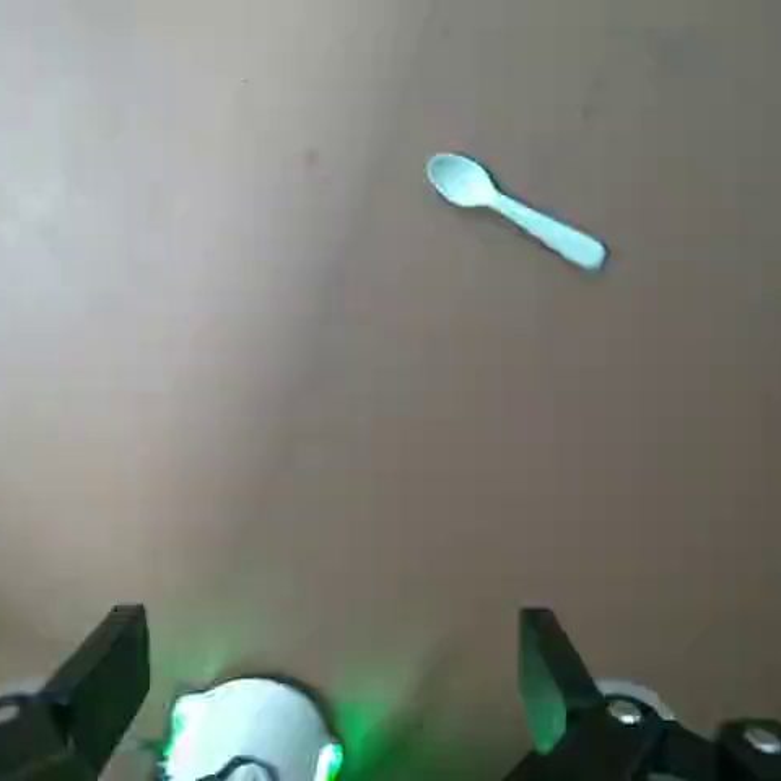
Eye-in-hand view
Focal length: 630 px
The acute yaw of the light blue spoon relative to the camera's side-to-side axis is 31°.
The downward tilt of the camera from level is 71°.
